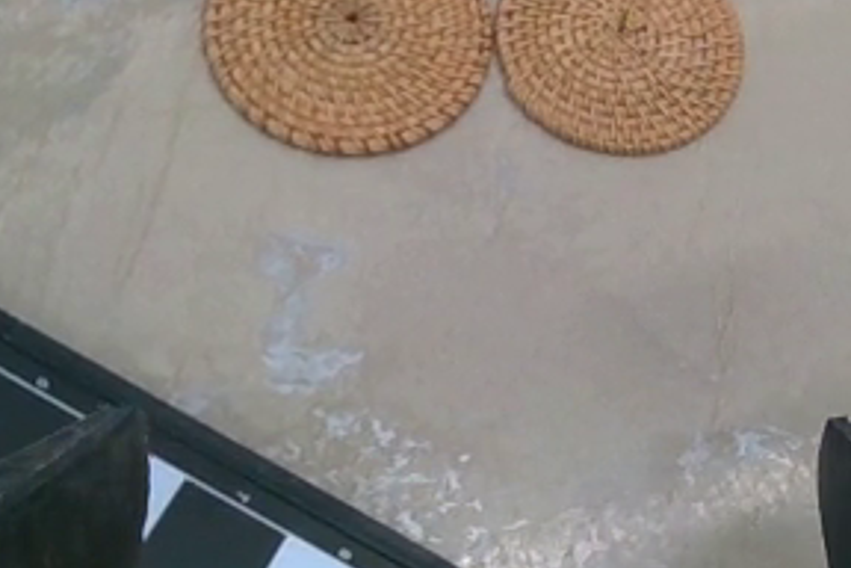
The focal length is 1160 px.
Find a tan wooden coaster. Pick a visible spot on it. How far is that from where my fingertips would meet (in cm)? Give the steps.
Where the fingertips would meet: pixel (481, 445), depth: about 14.8 cm
Tan wooden coaster: pixel (344, 16), depth: about 43.2 cm
Ahead = object depth - fingertip depth = 43.2 - 14.8 = 28.4 cm
Right of the fingertips: about -6.7 cm
Down from the fingertips: about -11.4 cm
Distance = sqrt(ahead^2 + right^2 + down^2) = sqrt(28.4^2 + (-6.7)^2 + (-11.4)^2) = 31.3 cm
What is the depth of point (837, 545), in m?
0.14
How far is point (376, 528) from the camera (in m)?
0.35
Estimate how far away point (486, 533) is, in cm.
37.1
